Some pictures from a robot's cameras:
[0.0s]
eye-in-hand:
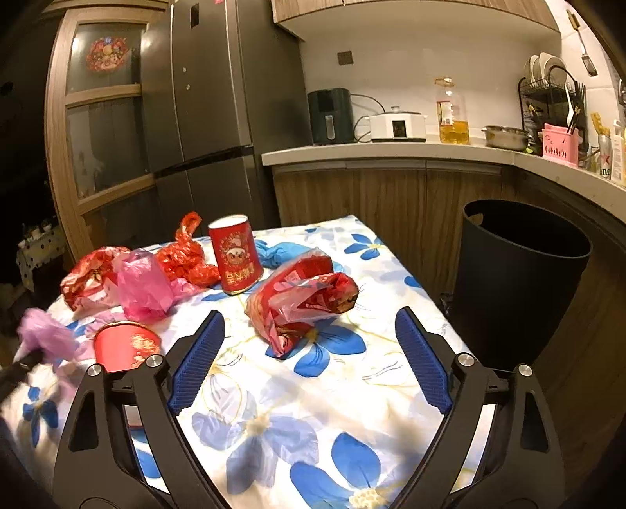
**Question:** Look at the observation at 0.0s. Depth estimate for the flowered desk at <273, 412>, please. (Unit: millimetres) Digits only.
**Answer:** 151

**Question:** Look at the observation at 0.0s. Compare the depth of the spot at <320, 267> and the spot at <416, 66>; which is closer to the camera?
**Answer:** spot at <320, 267>

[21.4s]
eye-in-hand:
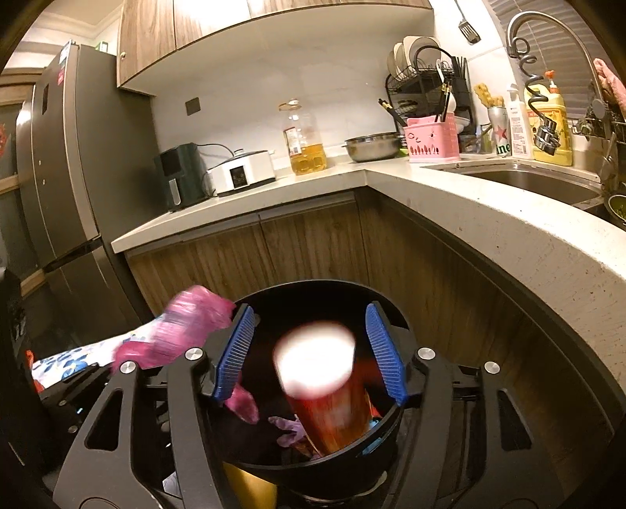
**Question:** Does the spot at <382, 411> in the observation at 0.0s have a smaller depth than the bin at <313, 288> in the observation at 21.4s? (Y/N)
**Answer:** Y.

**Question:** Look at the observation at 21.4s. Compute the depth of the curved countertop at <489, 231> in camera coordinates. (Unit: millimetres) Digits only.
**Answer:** 161

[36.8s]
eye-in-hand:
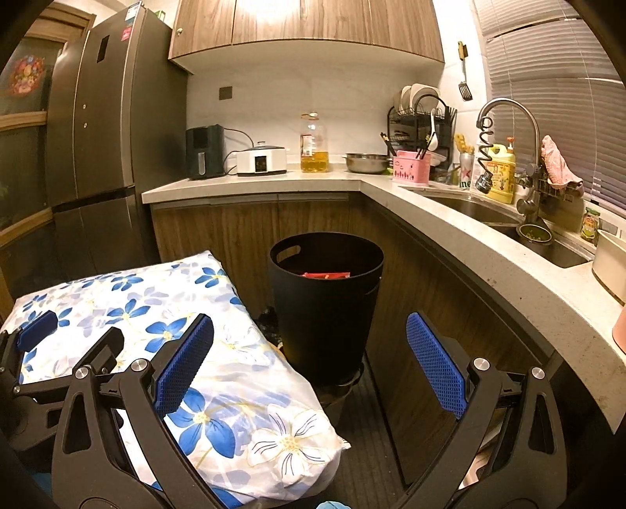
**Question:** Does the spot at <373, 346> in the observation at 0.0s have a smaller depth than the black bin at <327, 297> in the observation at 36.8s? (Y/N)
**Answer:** Y.

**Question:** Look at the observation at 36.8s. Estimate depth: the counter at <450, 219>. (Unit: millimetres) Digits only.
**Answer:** 378

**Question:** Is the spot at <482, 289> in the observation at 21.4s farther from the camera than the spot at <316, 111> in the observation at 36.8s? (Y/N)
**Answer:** N.

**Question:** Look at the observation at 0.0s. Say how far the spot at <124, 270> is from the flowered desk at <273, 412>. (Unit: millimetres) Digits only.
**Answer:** 205

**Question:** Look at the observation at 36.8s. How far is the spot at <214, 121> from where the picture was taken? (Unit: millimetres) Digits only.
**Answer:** 1269

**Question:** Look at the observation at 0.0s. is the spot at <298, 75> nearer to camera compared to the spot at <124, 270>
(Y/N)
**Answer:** N.

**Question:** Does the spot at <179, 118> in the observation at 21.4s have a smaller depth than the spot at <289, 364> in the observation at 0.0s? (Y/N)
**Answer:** N.

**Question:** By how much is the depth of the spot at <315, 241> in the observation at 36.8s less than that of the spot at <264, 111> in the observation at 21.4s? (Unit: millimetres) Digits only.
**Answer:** 498

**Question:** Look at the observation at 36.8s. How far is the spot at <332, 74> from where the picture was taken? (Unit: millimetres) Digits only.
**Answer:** 1206

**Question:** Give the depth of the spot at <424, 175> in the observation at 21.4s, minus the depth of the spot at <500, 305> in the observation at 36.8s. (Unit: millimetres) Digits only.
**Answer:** 86

